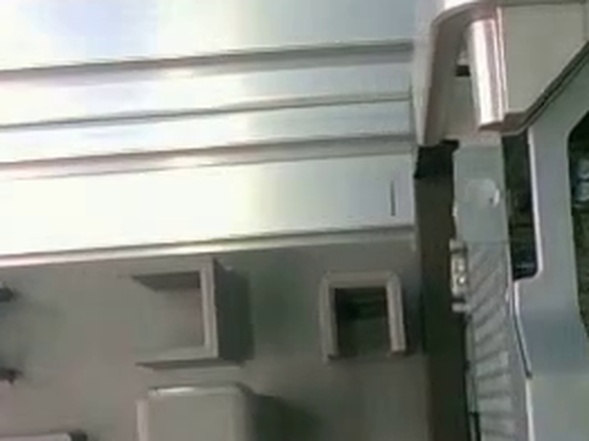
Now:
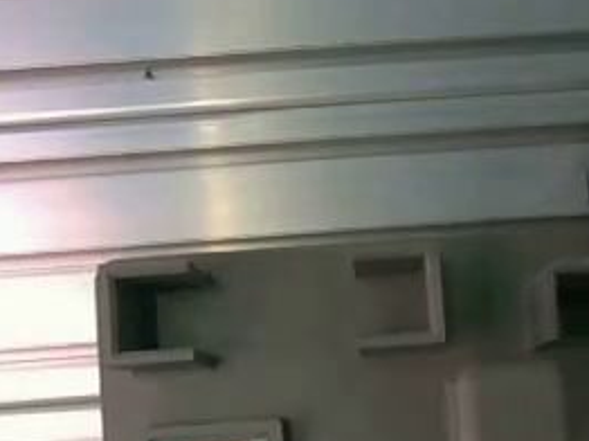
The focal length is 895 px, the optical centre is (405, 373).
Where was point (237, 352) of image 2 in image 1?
[34, 365]
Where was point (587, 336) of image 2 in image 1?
[379, 350]
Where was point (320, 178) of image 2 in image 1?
[123, 192]
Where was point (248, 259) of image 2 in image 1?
[47, 273]
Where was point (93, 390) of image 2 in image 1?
out of view
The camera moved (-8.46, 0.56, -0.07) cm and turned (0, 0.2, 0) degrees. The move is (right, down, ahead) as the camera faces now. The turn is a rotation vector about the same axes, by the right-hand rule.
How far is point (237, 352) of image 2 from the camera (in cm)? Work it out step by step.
Match in image 1: (34, 365)
Lens distortion: small
With the camera's turn undone = (34, 365) rotated by (0, -0.2, 0) degrees = (30, 365)
Disparity in x = 30 - 237 = -207 px
Pixels from centre = 30 - 405 = -375 px
Depth = (focal length * move right - pixels from centre * move ahead) / disparity = (895 * (-8.46) - (-375) * (-0.07)) / (-207) = (-7571.7 - 26.25) / (-207) = -7597.95 / (-207) = 36.7 cm
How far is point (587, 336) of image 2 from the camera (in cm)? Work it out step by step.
Match in image 1: (379, 350)
Lens distortion: small
With the camera's turn undone = (379, 350) rotated by (0, -0.2, 0) degrees = (376, 350)
Disparity in x = 376 - 587 = -211 px
Pixels from centre = 376 - 405 = -29 px
Depth = (focal length * move right - pixels from centre * move ahead) / disparity = (895 * (-8.46) - (-29) * (-0.07)) / (-211) = (-7571.7 - 2.03) / (-211) = -7573.73 / (-211) = 35.9 cm
